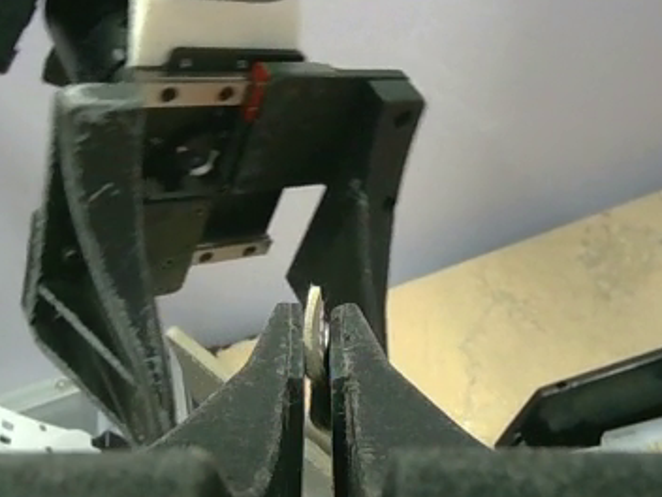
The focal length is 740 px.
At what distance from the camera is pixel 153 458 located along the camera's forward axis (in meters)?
0.035

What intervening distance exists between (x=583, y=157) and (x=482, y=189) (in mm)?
119

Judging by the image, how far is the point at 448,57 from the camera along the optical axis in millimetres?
698

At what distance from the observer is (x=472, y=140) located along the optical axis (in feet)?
2.481

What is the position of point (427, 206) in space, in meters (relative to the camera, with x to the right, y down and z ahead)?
(0.103, -0.045, 0.787)

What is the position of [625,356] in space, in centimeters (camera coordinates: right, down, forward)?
(25.6, 9.4, 64.4)

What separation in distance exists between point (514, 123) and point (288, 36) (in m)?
0.559

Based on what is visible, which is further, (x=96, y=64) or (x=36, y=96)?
(x=36, y=96)

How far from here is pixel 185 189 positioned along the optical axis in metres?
0.251

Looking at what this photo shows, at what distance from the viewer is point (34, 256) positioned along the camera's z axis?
0.762 ft

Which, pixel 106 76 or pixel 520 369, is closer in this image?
pixel 106 76

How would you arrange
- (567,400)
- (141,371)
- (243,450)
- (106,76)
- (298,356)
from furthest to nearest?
(567,400) > (106,76) > (141,371) > (298,356) > (243,450)

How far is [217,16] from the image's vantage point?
0.220 metres

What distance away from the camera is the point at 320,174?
27.7cm

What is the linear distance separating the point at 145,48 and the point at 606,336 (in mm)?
559

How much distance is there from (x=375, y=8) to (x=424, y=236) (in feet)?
0.852

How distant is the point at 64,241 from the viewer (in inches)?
8.96

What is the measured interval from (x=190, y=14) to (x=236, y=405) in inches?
6.09

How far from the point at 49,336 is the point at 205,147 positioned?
0.267 ft

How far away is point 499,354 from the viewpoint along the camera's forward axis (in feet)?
2.230

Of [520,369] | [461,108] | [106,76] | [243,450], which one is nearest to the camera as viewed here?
[243,450]

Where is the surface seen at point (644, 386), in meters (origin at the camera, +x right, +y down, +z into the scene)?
(0.235, 0.103, 0.554)
